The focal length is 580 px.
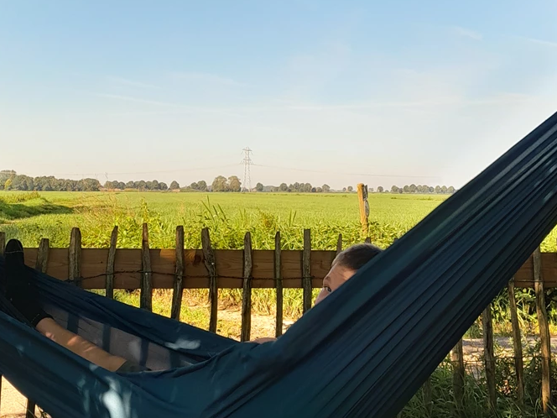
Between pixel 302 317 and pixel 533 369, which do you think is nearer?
pixel 302 317

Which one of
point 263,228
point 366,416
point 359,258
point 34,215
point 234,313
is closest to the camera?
point 366,416

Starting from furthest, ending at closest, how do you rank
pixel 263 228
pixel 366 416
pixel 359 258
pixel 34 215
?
pixel 34 215 → pixel 263 228 → pixel 359 258 → pixel 366 416

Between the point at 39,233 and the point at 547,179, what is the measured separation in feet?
53.7

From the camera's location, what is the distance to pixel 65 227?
17.3 metres

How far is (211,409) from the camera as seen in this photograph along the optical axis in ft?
4.62

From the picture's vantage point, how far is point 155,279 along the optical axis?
2327 millimetres

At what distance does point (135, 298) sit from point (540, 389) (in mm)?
5965

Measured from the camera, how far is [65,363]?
1606 millimetres

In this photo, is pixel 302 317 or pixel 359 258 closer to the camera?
pixel 302 317

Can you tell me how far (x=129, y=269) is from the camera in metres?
2.33

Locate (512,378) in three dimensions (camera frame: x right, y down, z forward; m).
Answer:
(1.07, 0.77, 2.64)

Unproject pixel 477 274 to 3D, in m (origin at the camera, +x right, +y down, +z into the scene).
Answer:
(0.51, 0.17, 1.47)

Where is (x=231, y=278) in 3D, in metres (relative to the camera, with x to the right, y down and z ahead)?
(-0.18, 0.27, 2.33)

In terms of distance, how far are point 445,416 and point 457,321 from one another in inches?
39.2

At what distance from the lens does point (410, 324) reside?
4.67ft

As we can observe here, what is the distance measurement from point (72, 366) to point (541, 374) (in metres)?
1.96

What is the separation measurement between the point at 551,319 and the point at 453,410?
4.41m

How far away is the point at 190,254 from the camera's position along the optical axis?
7.58 feet

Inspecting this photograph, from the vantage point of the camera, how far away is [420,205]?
89.5ft

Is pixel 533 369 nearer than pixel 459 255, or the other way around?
pixel 459 255

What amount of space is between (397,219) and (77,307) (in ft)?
36.7

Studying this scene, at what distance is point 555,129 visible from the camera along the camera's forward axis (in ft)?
5.11
